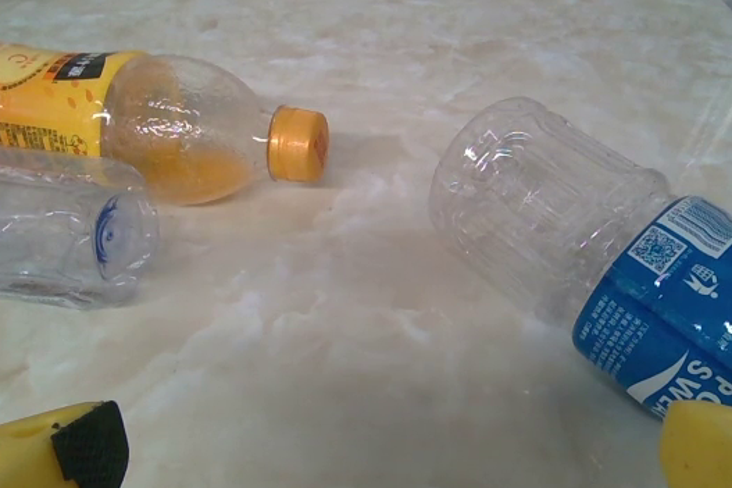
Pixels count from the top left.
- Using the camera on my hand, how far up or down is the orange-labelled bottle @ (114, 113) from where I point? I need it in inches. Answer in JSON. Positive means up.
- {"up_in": 0.7}
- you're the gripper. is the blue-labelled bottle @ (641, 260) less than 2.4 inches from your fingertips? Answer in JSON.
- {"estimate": false}
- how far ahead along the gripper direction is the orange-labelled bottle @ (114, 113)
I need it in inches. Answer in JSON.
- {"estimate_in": 5.6}
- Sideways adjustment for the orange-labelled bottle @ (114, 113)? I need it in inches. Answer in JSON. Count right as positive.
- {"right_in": -4.2}
